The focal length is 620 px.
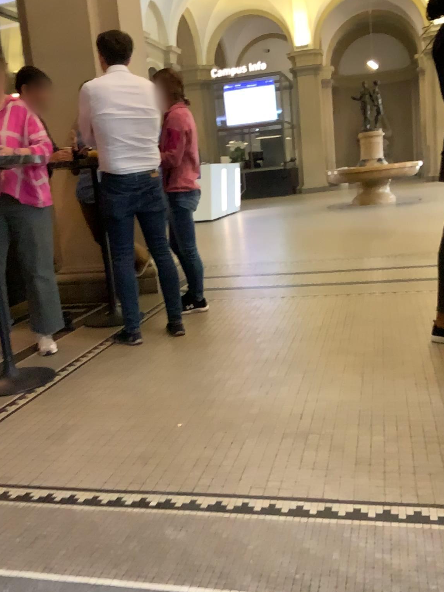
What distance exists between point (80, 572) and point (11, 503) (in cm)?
50

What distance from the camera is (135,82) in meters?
3.51

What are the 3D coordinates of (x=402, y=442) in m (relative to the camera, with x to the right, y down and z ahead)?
(0.61, 0.50, 2.11)

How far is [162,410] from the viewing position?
2.63 m

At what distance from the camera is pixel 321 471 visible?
1.97 m

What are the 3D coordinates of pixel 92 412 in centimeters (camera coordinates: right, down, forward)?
(-56, 50, 267)

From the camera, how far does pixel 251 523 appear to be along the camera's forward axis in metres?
1.71

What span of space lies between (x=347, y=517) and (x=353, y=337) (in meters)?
1.78

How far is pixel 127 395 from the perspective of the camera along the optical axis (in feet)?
9.34

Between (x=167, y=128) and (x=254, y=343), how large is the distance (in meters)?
1.55

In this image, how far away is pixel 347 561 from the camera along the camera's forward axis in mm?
1507

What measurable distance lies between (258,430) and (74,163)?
250cm

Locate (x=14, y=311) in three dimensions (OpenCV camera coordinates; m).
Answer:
(-1.26, 0.09, 3.76)

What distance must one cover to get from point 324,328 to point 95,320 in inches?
66.0

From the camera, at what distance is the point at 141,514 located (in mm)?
1813

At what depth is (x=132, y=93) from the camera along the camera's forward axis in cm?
348

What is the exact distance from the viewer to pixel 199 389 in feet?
9.31

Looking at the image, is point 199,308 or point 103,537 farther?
point 199,308

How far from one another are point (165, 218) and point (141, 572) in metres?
2.62
